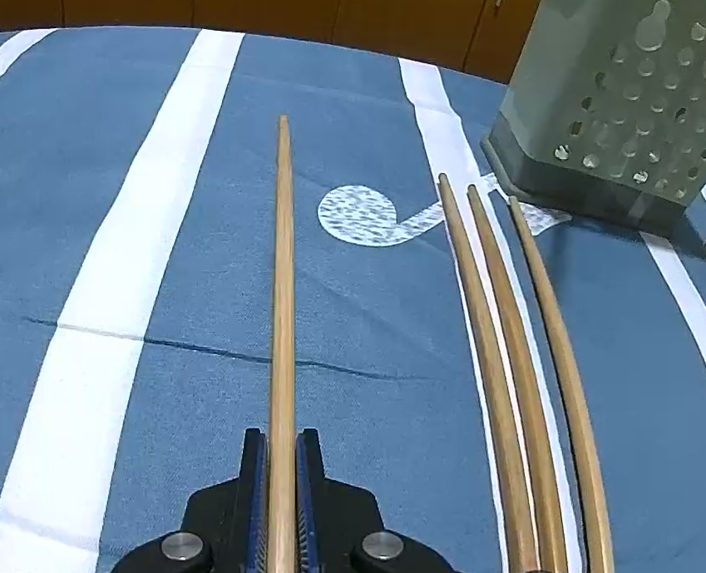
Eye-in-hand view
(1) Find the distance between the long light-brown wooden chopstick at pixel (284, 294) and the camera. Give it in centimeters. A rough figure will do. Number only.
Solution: 16
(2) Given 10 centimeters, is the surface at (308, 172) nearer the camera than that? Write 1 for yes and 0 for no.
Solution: 0
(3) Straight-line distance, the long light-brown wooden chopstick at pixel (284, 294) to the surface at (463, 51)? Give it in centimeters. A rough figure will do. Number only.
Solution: 140
